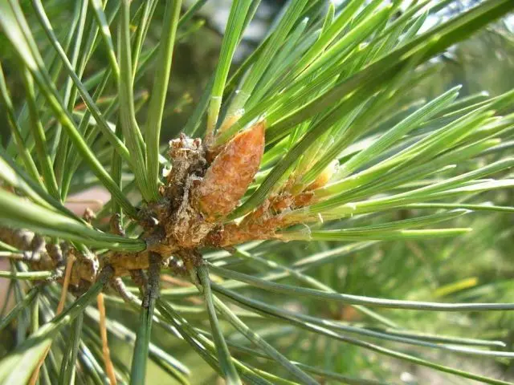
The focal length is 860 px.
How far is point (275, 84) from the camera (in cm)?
11.6
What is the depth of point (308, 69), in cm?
10.9
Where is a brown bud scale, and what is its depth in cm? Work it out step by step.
Position in the image: (230, 173)
Edges: (205, 215), (263, 122)
Span in pixels = √((263 − 205)² + (215 − 122)²) = 110 px
Real span ≈ 1.4 cm
Distance = focal length × real span / span in pixels = 860 × 1.4 / 110 = 10.9 cm
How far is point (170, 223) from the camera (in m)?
0.11
